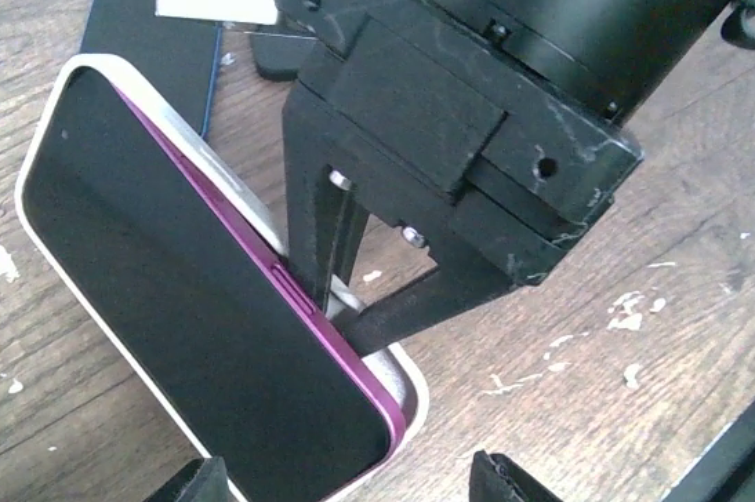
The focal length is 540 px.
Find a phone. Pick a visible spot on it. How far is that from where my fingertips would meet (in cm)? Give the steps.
Where the fingertips would meet: pixel (349, 488), depth ≈ 9.5 cm
Phone: pixel (127, 203), depth ≈ 16.1 cm
Forward = object depth - fingertip depth = 16.1 - 9.5 = 6.6 cm
Right of the fingertips ≈ -6.6 cm
Down from the fingertips ≈ -6.1 cm
Distance = sqrt(forward^2 + right^2 + down^2) = sqrt(6.6^2 + (-6.6)^2 + (-6.1)^2) = 11.2 cm
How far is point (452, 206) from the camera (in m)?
0.106
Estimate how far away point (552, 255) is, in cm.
8.9
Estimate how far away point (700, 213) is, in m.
0.299
